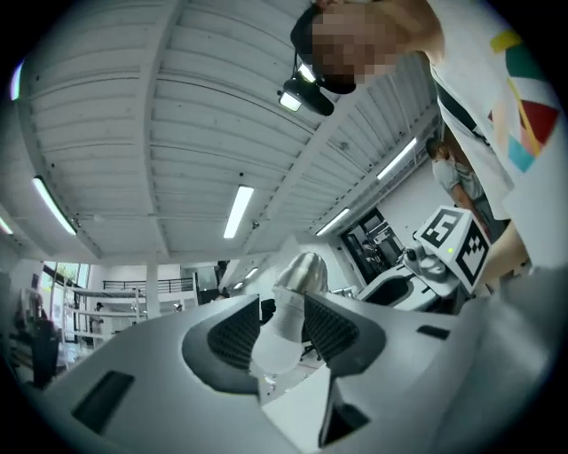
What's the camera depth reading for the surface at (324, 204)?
approx. 352 centimeters

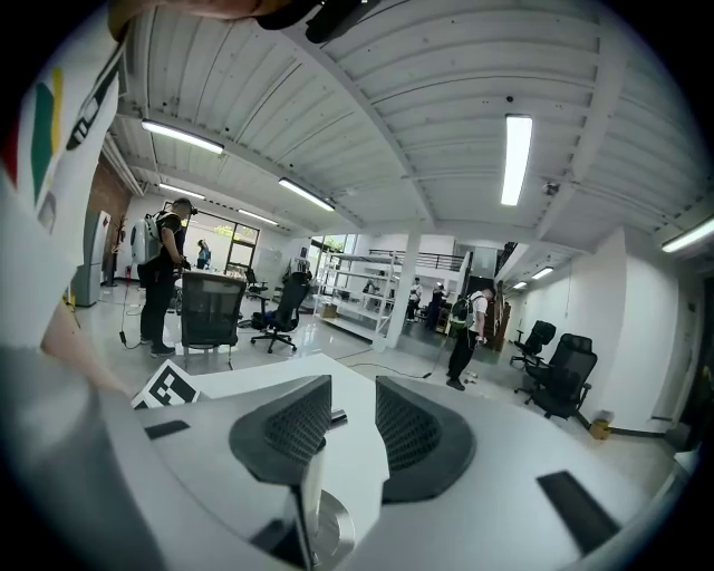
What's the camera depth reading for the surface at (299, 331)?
approx. 325 centimeters

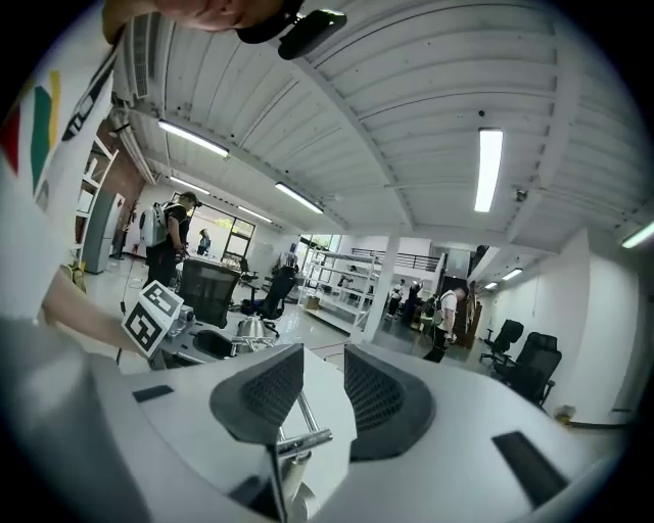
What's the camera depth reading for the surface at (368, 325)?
approx. 338 centimeters

